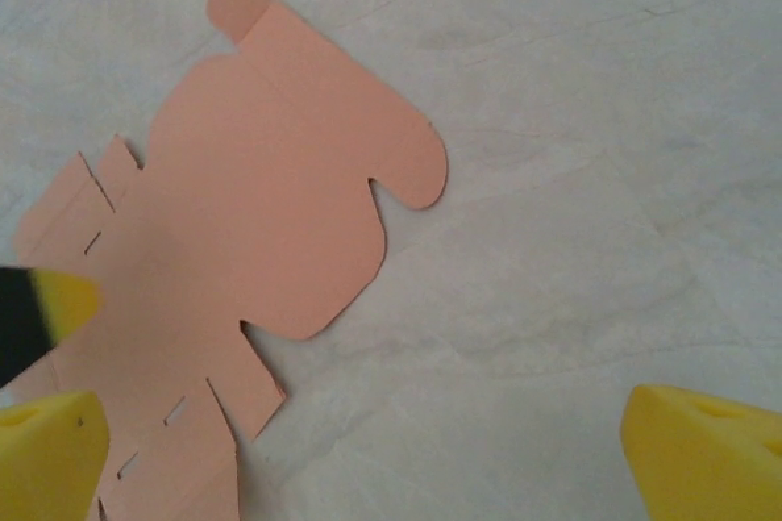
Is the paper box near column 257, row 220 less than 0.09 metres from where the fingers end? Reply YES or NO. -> NO
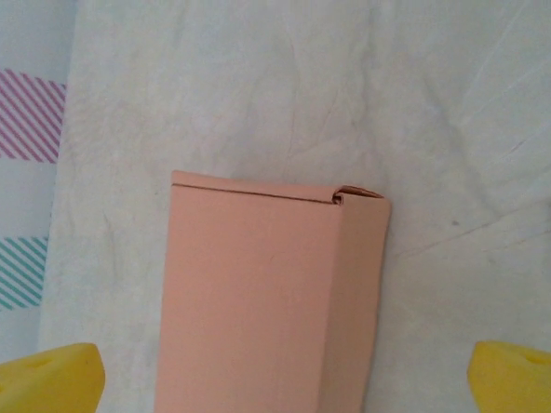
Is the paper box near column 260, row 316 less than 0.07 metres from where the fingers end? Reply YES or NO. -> YES
